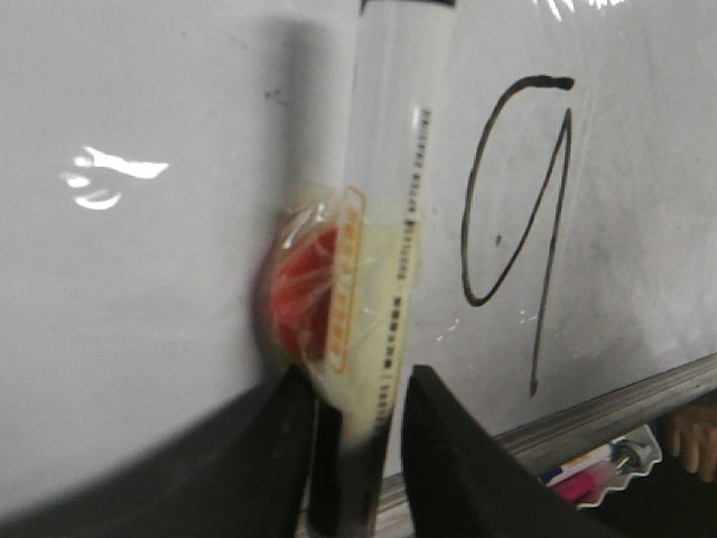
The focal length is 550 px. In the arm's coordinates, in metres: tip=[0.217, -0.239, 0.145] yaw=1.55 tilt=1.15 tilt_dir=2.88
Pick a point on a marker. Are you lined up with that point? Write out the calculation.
Marker: pixel (404, 34)
Spot straight below the gripper: (357, 403)
Offset right in the picture ~ -0.028 m (as if seen from straight overhead; perspective puts the point's pixel right of the landing spot)
Offset up in the picture ~ 0.029 m
Picture right, in the arm's axes = (cos(yaw), sin(yaw)) = (cos(1.55), sin(1.55)) = (0.021, 1.000)
Picture up, in the arm's axes = (-sin(yaw), cos(yaw)) = (-1.000, 0.021)
Move = offset right * picture right + offset up * picture up = -0.028 * (0.021, 1.000) + 0.029 * (-1.000, 0.021) = (-0.030, -0.027) m
Goal = tip + move = (0.217, -0.239) + (-0.030, -0.027) = (0.187, -0.266) m
Distance to move = sqrt((-0.030)**2 + (-0.027)**2) = 0.040 m
Lined up (within 0.02 m)? 0.040 >= 0.02, so no
